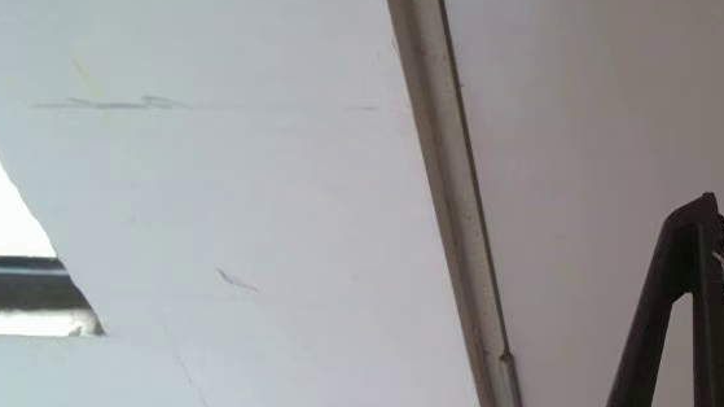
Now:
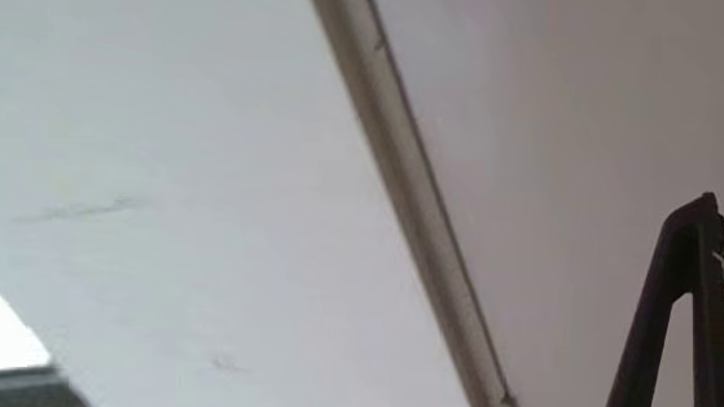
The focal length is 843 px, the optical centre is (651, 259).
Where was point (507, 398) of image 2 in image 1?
[505, 355]
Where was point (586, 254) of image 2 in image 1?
[606, 219]
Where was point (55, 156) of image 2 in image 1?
[86, 45]
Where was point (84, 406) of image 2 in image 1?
[83, 303]
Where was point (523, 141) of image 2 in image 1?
[561, 96]
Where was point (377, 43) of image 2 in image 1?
out of view
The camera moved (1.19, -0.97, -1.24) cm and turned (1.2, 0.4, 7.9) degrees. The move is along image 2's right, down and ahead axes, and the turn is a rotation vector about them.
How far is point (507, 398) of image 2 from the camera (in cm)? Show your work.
Same point in image 1: (505, 355)
Lens distortion: small
Corrected for the turn = (505, 355) rotated by (-1.2, -0.4, -7.9) degrees = (514, 393)
Parallax in x = 514 - 507 = 7 px, too small to triangulate
Estimated depth ≈ 91.5 cm
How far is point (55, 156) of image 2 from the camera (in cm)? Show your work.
Same point in image 1: (86, 45)
Lens distortion: too large to triangulate
Estimated depth ≈ 67.3 cm
